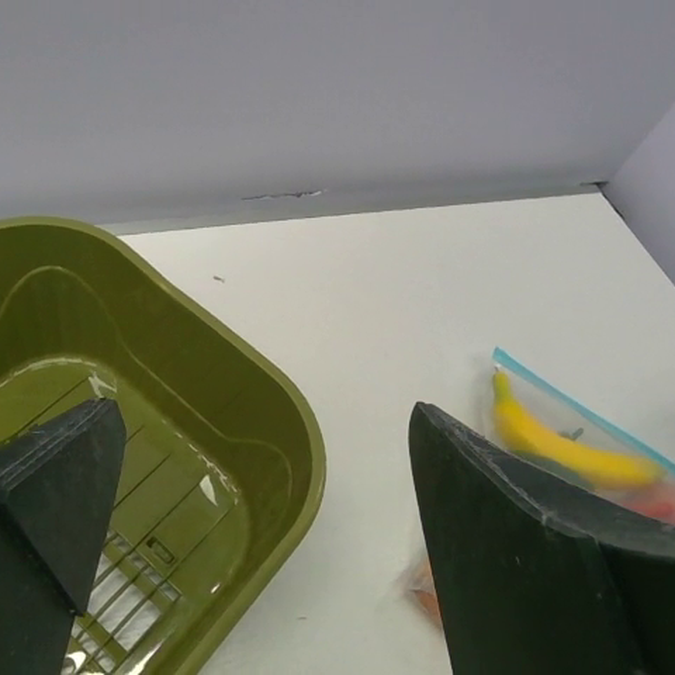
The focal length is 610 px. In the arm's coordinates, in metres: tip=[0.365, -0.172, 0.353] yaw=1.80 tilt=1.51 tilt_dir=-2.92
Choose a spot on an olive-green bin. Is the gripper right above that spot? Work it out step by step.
Olive-green bin: at (27, 322)
Spot straight below the gripper: (177, 642)
Error right in the image ≈ -0.138 m
Error up in the image ≈ 0.202 m
Image right, in the arm's axes = (cos(yaw), sin(yaw)) = (cos(1.80), sin(1.80)) = (-0.227, 0.974)
Image up, in the arm's axes = (-sin(yaw), cos(yaw)) = (-0.974, -0.227)
Move = error right × image right + error up × image up = -0.138 × (-0.227, 0.974) + 0.202 × (-0.974, -0.227) = (-0.165, -0.180) m
New position = tip + move = (0.365, -0.172) + (-0.165, -0.180) = (0.200, -0.352) m
Length of the move = √((-0.165)² + (-0.180)²) = 0.244 m
Lined up (within 0.02 m)? 0.244 ≥ 0.02, so no
